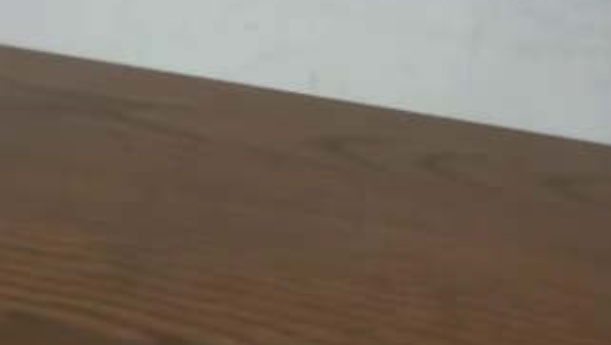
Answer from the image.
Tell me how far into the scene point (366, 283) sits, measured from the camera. 38 cm.
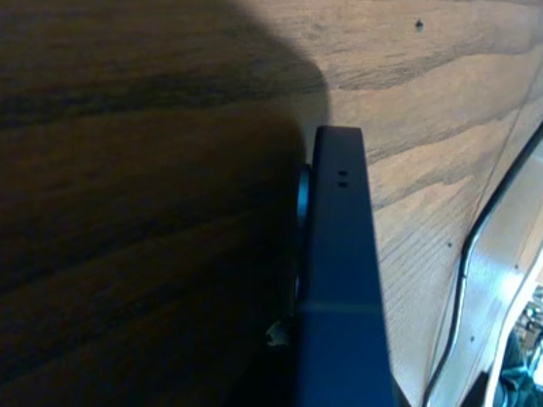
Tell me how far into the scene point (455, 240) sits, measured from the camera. 18 cm.
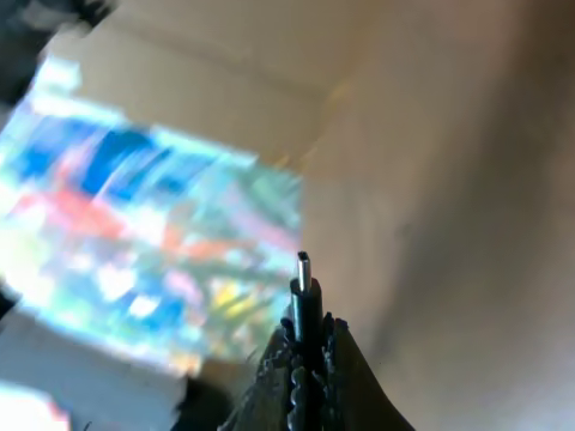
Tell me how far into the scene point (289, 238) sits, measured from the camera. 108 cm.
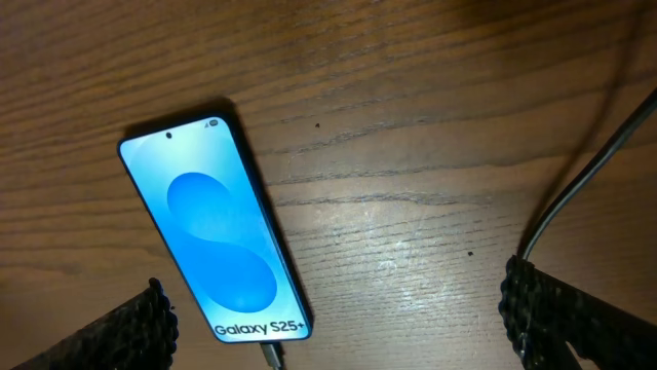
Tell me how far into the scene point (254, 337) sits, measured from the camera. 23 cm.
